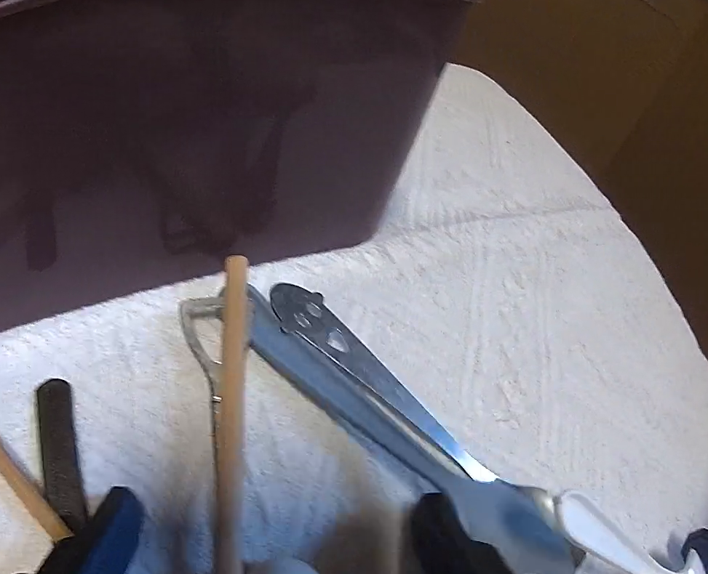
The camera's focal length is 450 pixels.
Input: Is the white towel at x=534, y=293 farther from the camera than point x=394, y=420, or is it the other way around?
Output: white towel at x=534, y=293
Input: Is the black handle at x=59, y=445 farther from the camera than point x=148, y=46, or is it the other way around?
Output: black handle at x=59, y=445
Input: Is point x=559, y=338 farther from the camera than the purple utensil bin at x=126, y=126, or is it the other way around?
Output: point x=559, y=338
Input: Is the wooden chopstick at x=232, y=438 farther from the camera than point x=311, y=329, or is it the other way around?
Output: point x=311, y=329
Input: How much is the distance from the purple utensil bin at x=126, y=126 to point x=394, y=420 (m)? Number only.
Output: 0.108
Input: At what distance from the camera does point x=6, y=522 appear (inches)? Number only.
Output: 3.3
